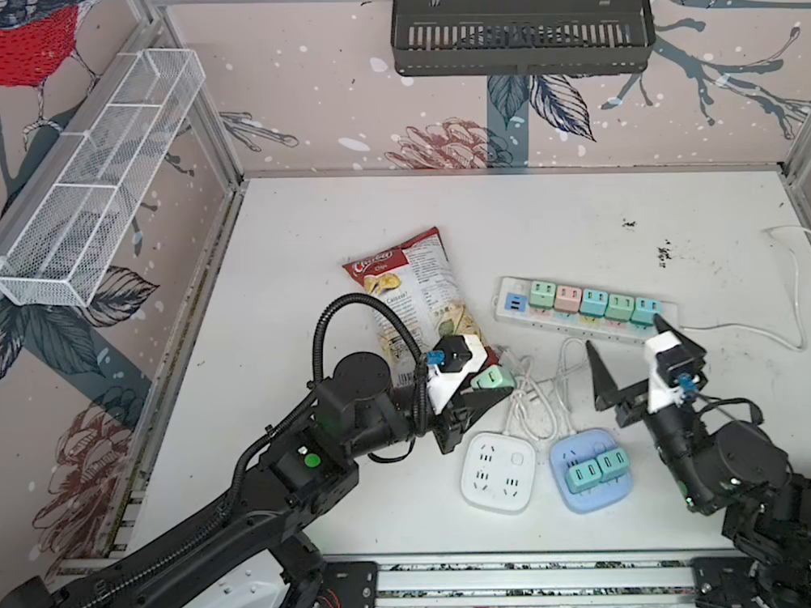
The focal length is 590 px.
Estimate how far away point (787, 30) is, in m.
1.037
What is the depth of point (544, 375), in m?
0.924
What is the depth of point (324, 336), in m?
0.556
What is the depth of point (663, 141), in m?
1.226
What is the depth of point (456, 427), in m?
0.635
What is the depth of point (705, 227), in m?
1.134
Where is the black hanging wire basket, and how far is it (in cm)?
(437, 31), 95.6 cm
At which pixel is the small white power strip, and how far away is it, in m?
(562, 223), 1.133 m
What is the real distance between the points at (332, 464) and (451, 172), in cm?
76.1
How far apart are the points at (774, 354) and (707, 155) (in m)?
0.462
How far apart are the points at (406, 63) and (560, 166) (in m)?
0.458
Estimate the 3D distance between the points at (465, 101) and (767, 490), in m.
0.829
